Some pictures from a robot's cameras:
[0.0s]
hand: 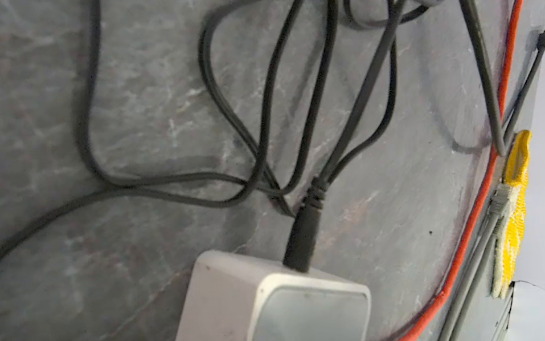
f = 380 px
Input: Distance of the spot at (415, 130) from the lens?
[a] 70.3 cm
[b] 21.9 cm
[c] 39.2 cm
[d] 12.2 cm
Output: b
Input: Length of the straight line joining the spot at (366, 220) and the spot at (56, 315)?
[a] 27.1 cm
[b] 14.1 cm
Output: b
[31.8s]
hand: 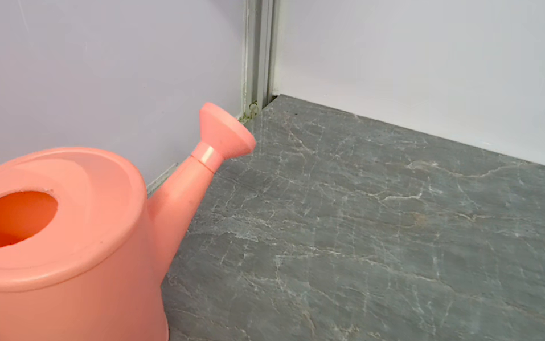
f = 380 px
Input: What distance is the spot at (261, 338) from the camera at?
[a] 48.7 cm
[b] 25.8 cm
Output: b
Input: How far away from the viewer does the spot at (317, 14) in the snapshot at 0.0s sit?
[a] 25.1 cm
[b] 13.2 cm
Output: b
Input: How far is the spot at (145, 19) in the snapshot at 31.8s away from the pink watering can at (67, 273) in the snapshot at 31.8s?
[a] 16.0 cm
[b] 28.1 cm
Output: b
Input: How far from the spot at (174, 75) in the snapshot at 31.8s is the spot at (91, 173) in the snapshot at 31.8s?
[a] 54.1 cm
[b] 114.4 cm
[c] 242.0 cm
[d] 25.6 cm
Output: d
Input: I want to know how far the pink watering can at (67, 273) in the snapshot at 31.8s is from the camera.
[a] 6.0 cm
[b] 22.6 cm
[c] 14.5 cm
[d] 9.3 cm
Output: c
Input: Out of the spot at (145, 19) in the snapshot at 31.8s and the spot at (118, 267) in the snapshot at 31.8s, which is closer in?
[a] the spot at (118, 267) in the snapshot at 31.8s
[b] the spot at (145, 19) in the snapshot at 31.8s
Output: a
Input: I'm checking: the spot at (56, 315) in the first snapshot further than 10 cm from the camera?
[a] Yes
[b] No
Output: b
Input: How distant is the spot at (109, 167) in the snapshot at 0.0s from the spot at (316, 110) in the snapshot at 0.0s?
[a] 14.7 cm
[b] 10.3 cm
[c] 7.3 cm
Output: c
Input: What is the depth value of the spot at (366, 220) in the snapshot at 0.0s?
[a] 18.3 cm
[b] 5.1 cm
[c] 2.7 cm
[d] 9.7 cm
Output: a
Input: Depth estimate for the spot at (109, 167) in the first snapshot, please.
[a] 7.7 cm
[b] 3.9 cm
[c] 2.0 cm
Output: a
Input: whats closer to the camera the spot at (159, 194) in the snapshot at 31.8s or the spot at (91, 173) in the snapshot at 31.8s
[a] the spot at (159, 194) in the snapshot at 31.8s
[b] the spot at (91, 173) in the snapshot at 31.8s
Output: b
